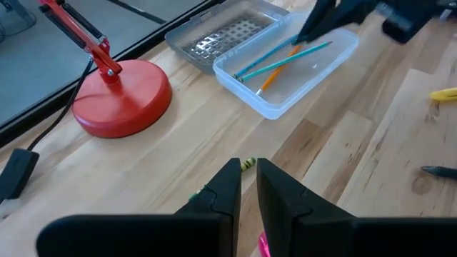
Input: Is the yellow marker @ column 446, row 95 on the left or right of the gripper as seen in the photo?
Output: Right
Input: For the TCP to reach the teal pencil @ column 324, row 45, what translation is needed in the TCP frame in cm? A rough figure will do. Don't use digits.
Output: Right: fifteen centimetres; up: six centimetres; forward: thirty-three centimetres
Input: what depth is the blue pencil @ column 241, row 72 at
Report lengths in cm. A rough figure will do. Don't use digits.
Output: Thirty-eight centimetres
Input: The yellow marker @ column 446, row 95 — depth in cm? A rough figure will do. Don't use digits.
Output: Thirty-three centimetres
